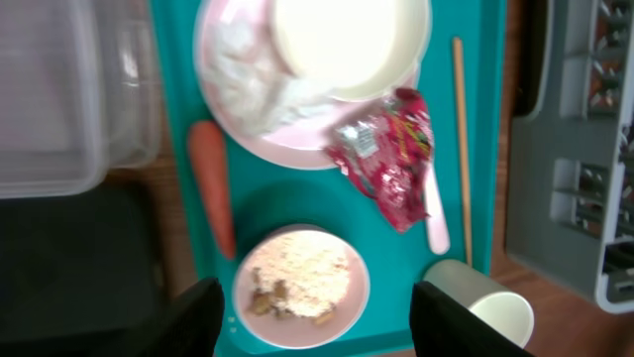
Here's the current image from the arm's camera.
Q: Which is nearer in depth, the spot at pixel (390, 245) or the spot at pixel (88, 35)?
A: The spot at pixel (88, 35).
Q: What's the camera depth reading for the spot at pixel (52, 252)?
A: 292 millimetres.
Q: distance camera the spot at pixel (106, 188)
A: 289 millimetres.
